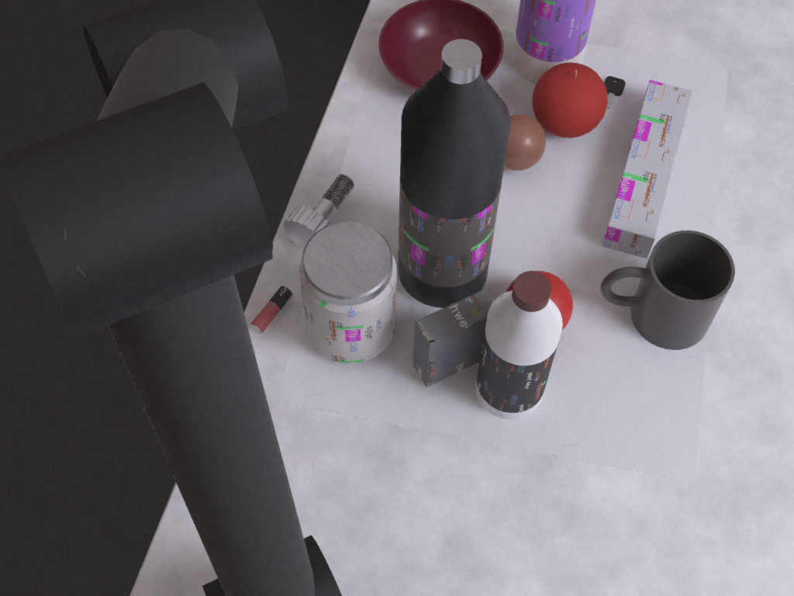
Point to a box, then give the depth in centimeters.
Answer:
(647,170), 114.5 centimeters

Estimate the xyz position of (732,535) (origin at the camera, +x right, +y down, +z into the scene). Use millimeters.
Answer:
(291, 206, 1003)

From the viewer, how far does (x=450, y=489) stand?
1.02 meters

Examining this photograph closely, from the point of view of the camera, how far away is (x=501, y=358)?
0.96 meters

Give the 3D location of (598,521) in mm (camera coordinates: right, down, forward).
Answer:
(176, 194, 1007)

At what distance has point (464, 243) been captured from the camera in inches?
39.78

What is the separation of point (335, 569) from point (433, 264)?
11.06 inches

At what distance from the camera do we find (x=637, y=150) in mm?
1157

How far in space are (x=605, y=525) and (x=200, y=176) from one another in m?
0.65

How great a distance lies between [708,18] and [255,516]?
34.49 inches

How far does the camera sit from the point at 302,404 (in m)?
1.06

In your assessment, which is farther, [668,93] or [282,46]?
[282,46]

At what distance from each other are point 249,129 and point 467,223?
42.40 inches

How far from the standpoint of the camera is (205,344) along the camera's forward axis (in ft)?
1.74

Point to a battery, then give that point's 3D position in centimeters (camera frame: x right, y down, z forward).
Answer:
(270, 310), at (-11.9, 1.1, 109.1)

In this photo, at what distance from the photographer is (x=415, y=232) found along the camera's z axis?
101.3cm

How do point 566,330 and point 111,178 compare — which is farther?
point 566,330

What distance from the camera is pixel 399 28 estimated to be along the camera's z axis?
1.25 metres

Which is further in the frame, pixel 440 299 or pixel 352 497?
pixel 440 299
